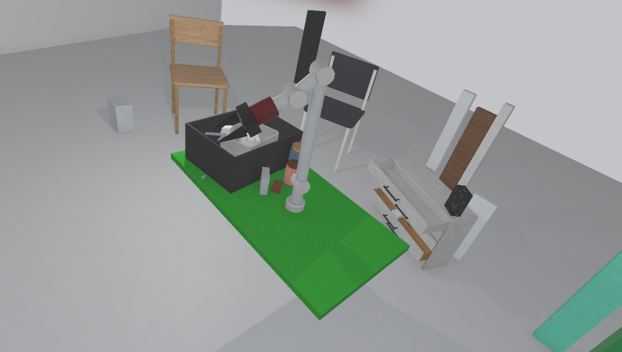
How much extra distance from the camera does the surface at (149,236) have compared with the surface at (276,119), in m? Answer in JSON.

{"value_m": 0.35}

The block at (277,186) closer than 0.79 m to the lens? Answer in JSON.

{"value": false}

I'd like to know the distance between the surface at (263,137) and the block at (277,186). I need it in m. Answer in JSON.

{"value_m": 0.29}

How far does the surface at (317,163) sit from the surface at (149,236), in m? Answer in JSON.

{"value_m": 1.50}

